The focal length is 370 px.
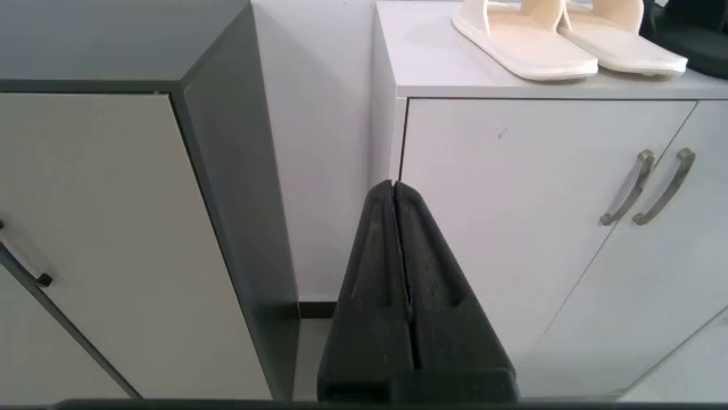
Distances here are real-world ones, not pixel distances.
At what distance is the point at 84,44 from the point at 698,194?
0.58m

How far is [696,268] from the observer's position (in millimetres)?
424

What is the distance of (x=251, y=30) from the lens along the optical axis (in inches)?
18.25

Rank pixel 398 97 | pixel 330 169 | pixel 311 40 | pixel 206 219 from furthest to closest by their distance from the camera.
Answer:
1. pixel 330 169
2. pixel 311 40
3. pixel 206 219
4. pixel 398 97

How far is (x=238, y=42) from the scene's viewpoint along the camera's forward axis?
41.5cm

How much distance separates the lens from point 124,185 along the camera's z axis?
0.34 meters

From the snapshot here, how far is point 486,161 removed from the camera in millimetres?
314

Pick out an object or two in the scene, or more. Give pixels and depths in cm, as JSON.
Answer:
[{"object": "cream slippers", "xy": [569, 41], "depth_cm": 31.1}]

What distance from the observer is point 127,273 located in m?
0.42

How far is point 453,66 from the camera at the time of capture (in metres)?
0.30

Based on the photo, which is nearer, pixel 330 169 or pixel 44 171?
pixel 44 171

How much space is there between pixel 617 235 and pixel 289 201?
50.0 centimetres

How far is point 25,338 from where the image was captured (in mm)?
500

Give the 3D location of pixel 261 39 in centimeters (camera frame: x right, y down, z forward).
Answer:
(-13.4, -22.9, 49.1)

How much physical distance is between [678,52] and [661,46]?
18mm

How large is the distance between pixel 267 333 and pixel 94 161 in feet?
1.18

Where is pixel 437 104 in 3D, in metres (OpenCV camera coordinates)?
(0.057, -0.081, 0.280)

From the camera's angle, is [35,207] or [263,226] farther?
[263,226]
